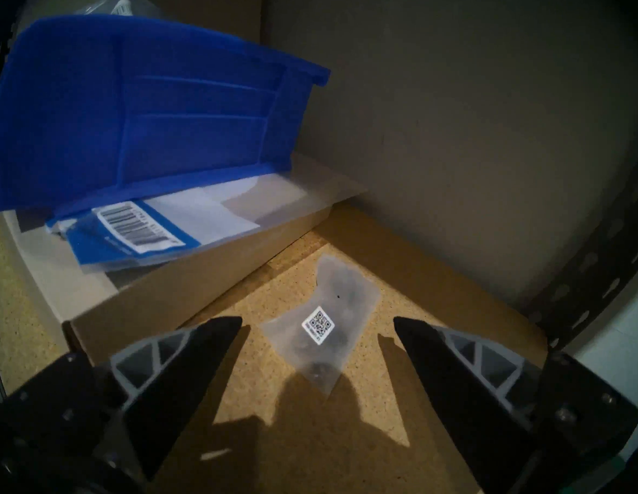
| pixel (x=284, y=463)-pixel (x=230, y=146) closer to camera | pixel (x=284, y=463) |
| pixel (x=144, y=110) distance from viewpoint | 4 inches |
| pixel (x=424, y=242) z-depth | 11 inches |
| depth of pixel (x=412, y=46) | 9 inches |
| pixel (x=369, y=432) range from camera | 4 inches |
| pixel (x=412, y=46) / pixel (x=284, y=463) distance | 12 inches |
| pixel (x=252, y=31) depth estimate | 10 inches |
